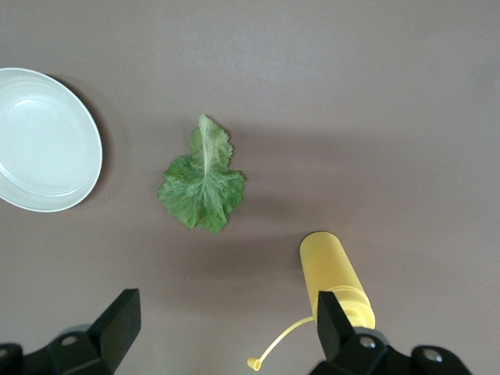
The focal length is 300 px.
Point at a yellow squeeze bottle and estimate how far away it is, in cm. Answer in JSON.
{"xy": [329, 271], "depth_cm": 36.0}
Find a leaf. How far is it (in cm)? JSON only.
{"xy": [200, 191], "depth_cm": 43.5}
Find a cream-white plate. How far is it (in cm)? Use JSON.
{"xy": [51, 148], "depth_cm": 43.5}
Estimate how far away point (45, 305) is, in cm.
52.6
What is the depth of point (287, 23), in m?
0.38
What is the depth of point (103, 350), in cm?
11.3
